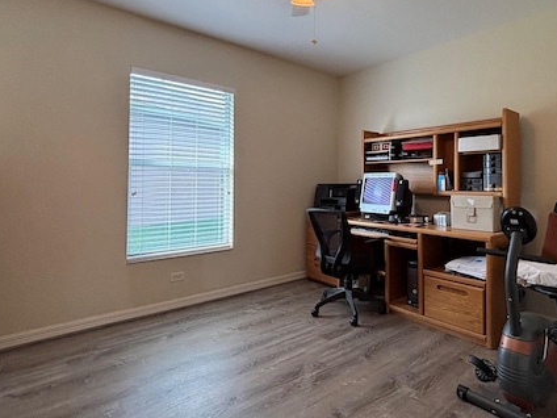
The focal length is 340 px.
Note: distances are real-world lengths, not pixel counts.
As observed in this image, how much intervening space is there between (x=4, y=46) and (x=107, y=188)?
1.19m

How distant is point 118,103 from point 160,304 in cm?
181

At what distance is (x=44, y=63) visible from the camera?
2.72 m

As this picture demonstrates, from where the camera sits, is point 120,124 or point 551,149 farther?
point 120,124

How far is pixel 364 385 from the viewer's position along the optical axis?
204cm

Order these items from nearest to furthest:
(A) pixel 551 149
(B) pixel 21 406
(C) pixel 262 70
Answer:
(B) pixel 21 406
(A) pixel 551 149
(C) pixel 262 70

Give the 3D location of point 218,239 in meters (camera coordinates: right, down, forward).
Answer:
(-0.59, 0.30, 3.72)

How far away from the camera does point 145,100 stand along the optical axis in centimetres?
318

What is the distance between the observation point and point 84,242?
2986mm

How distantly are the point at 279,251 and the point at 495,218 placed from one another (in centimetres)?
234

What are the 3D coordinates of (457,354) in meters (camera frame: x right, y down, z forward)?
(1.26, 1.00, 2.32)

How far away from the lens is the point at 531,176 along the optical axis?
259 centimetres

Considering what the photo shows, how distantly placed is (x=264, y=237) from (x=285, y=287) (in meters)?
0.61

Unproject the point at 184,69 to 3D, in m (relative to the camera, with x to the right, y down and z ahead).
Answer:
(-0.88, -1.36, 3.31)

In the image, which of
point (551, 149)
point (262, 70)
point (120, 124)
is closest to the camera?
point (551, 149)

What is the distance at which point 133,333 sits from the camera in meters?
2.94

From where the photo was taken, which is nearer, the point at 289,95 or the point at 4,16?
the point at 4,16

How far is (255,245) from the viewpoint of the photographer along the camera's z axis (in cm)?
389

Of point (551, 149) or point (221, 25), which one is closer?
point (551, 149)

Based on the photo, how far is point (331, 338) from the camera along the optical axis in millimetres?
2651

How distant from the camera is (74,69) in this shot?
284 cm

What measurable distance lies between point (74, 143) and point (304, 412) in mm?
2551

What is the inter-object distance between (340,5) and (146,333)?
3041 mm
